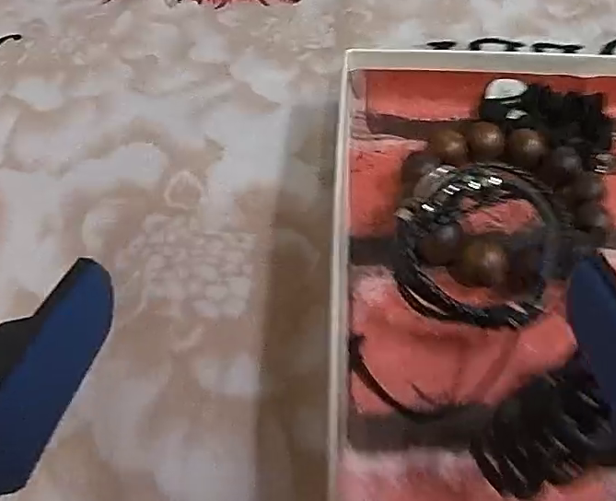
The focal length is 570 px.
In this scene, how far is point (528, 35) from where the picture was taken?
34.4 cm

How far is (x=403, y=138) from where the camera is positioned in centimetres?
27.3

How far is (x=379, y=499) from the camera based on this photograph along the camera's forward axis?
0.547 feet

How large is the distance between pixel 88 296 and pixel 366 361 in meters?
0.116

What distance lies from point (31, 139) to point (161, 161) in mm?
89

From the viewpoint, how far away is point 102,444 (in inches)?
7.17

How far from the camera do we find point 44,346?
0.293ft

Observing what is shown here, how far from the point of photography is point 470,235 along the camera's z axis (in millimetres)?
217

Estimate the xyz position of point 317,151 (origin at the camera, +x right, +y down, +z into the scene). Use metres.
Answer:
(0.004, -0.049, 0.277)

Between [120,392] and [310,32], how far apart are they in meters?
0.267

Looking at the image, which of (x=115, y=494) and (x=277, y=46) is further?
(x=277, y=46)

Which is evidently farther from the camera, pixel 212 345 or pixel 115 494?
pixel 212 345

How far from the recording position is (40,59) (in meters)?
0.355

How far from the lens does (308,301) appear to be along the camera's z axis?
0.720 ft

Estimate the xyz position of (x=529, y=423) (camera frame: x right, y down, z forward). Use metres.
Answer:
(0.061, 0.052, 0.148)

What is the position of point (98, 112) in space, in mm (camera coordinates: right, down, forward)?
(-121, -74, 305)

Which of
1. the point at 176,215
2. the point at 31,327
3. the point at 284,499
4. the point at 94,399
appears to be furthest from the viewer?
the point at 176,215

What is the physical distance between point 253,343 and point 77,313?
0.109 metres

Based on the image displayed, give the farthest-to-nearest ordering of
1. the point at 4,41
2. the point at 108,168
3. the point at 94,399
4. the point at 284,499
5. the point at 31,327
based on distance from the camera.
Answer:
the point at 4,41 > the point at 108,168 > the point at 94,399 > the point at 284,499 > the point at 31,327

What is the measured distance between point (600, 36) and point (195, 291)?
31.2cm

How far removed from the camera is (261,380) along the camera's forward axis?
0.197 metres

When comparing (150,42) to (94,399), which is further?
(150,42)

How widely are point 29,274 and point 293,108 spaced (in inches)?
6.36
